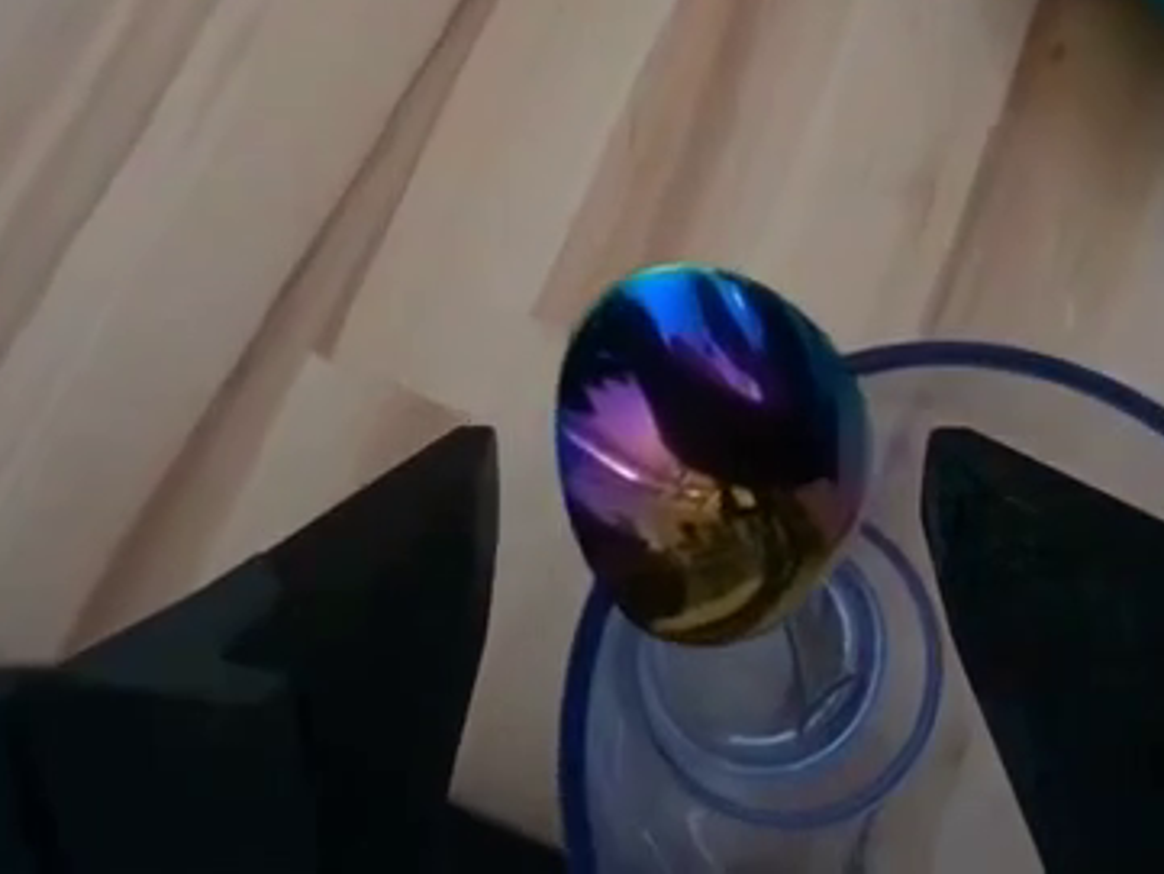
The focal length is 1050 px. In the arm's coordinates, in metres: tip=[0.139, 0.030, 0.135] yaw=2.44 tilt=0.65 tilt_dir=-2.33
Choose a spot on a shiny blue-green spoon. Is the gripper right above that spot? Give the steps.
Shiny blue-green spoon: at (707, 449)
Spot straight below the gripper: (729, 486)
Offset right in the picture ≈ -0.003 m
Offset up in the picture ≈ 0.003 m
Picture right, in the arm's axes = (cos(yaw), sin(yaw)) = (cos(2.44), sin(2.44)) = (-0.764, 0.645)
Picture up, in the arm's axes = (-sin(yaw), cos(yaw)) = (-0.645, -0.764)
Move = offset right × picture right + offset up × picture up = -0.003 × (-0.764, 0.645) + 0.003 × (-0.645, -0.764) = (0.000, -0.004) m
Target = tip + move = (0.139, 0.030) + (0.000, -0.004) = (0.139, 0.026) m
Length of the move = √(0.000² + (-0.004)²) = 0.004 m
Lined up (within 0.02 m)? 0.004 < 0.02, so yes
